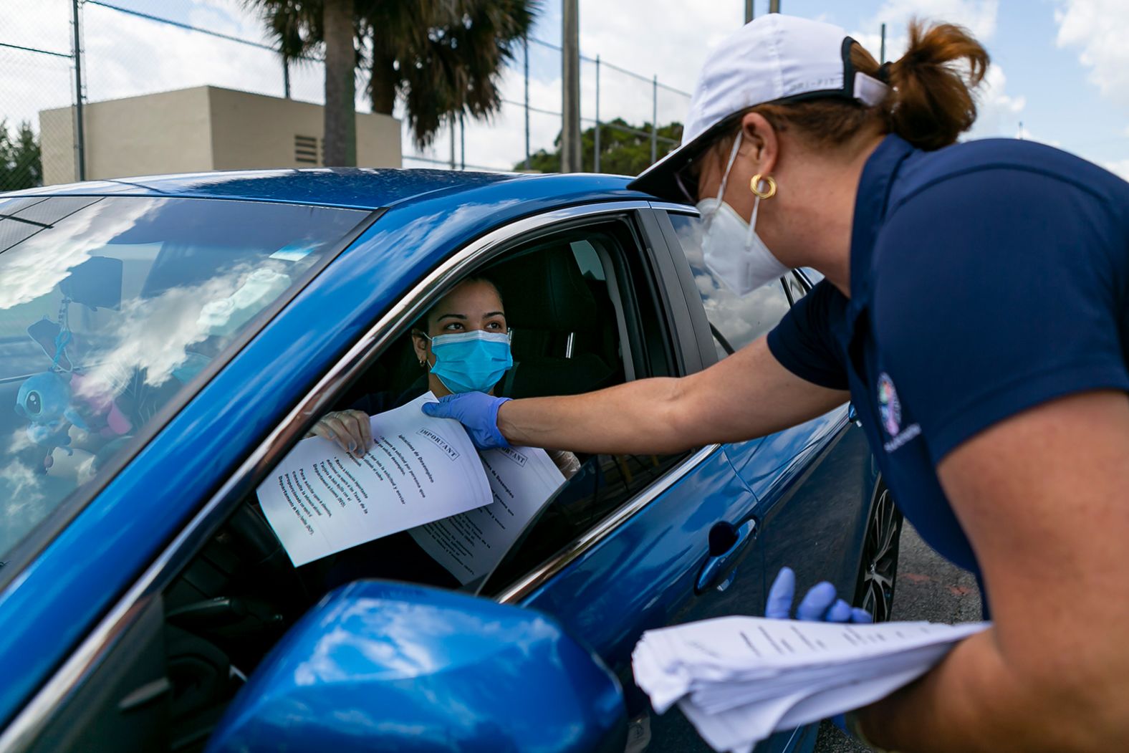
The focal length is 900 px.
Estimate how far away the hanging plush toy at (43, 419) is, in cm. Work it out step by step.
Edges: (42, 371), (46, 457)
True size ≈ 13.5 cm
Size in pixels = √((46 − 42)² + (457 − 371)²) = 86 px
Depth = focal length × true size / size in pixels = 900 × 13.5 / 86 = 141.3 cm
